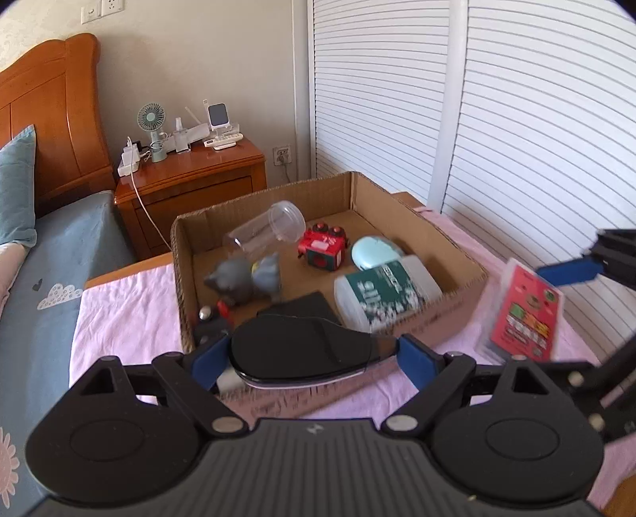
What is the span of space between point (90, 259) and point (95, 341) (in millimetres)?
372

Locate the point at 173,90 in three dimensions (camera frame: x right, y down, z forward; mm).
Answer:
(-534, -670, 886)

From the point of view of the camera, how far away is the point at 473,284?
217 mm

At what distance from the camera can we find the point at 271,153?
4.119 ft

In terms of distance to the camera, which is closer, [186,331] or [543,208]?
[186,331]

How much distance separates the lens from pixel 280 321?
0.146 meters

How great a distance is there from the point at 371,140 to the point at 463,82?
17.36 inches

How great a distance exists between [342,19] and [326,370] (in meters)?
1.071

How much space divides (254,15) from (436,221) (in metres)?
1.091

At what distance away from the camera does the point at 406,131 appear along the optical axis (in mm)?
721

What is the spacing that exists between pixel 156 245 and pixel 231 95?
2.183ft

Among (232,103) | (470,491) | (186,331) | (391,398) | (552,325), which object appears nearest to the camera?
(470,491)

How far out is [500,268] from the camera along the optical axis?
33.9cm

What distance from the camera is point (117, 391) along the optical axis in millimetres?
64

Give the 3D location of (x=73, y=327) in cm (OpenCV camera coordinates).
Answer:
(-42.4, 10.6, 38.6)

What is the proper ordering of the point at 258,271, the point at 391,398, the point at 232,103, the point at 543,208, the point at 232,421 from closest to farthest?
1. the point at 232,421
2. the point at 391,398
3. the point at 258,271
4. the point at 543,208
5. the point at 232,103

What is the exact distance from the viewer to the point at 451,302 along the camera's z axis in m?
0.211

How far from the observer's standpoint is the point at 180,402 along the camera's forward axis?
6.7 cm

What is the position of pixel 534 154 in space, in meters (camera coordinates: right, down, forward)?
(0.393, -0.200, 0.390)

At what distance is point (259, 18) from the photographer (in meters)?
0.847

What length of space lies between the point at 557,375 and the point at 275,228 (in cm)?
29.9

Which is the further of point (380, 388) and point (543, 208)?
point (543, 208)

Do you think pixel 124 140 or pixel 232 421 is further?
pixel 124 140
